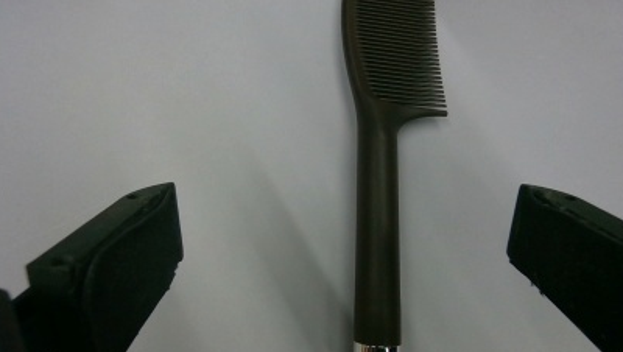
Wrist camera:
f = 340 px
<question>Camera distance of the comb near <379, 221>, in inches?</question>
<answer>5.7 in.</answer>
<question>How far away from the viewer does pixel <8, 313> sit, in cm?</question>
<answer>4.3 cm.</answer>
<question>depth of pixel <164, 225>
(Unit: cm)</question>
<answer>8.0 cm.</answer>
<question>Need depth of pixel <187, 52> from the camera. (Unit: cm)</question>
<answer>17.7 cm.</answer>
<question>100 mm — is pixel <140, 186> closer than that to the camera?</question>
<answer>Nope.</answer>
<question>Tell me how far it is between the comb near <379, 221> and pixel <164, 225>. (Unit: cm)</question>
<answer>9.1 cm.</answer>
